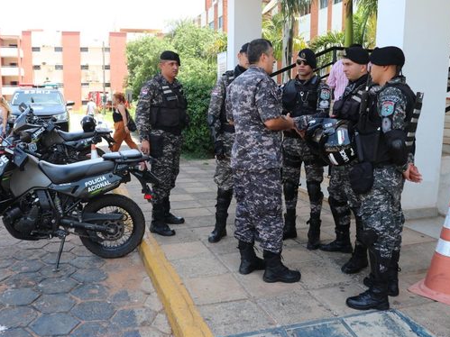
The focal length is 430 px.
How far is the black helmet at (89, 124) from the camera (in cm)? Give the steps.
Edge pixels: (88, 115), (88, 132)
True size ≈ 30.2 cm
Size in pixels = 132 - 115 = 17 px
Distance = focal length * true size / size in pixels = 430 * 30.2 / 17 = 763.9 cm
